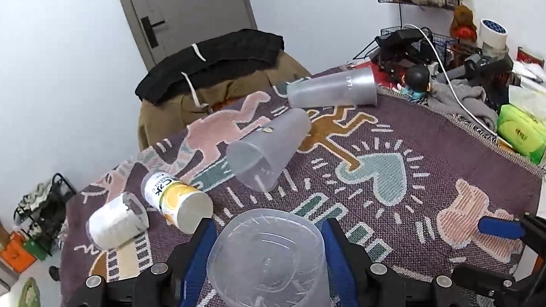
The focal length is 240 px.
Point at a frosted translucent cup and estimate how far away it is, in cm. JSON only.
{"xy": [351, 86], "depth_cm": 42.5}
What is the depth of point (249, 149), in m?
0.309
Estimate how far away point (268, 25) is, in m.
1.500
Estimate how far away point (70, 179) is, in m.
1.389
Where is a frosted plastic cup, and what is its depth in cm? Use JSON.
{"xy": [257, 159], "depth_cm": 31.2}
